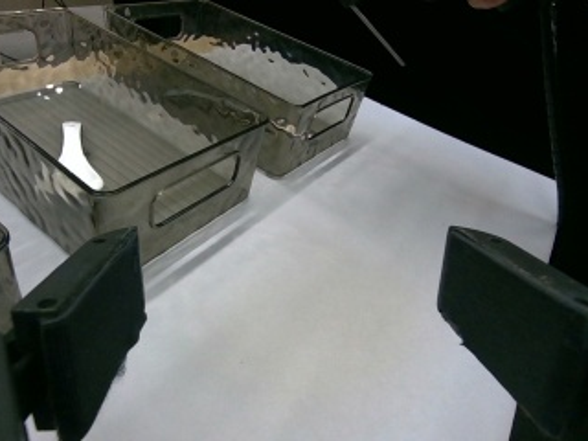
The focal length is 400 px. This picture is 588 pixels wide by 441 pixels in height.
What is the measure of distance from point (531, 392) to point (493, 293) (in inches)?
0.73

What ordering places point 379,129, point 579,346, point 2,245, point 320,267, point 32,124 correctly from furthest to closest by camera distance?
point 379,129
point 32,124
point 320,267
point 2,245
point 579,346

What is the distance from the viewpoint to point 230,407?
0.211 metres

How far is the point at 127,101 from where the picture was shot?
0.386 m

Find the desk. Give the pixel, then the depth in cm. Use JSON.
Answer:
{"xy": [313, 304], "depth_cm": 27.9}

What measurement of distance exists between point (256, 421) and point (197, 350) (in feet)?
0.171

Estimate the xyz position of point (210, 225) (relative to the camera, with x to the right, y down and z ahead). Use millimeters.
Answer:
(-66, 4, 311)

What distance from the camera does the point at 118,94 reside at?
39.0 centimetres

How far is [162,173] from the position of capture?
22.2 centimetres

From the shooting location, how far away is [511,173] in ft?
1.687

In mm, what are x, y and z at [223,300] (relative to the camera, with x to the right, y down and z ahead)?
(-47, 53, 262)

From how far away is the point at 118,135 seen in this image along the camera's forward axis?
1.200 ft

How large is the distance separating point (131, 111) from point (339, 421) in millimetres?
335

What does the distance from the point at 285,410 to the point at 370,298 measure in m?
0.110

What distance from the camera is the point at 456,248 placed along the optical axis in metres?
0.094

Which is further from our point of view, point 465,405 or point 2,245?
point 465,405

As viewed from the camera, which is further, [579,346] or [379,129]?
[379,129]

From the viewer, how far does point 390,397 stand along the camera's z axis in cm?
24.1
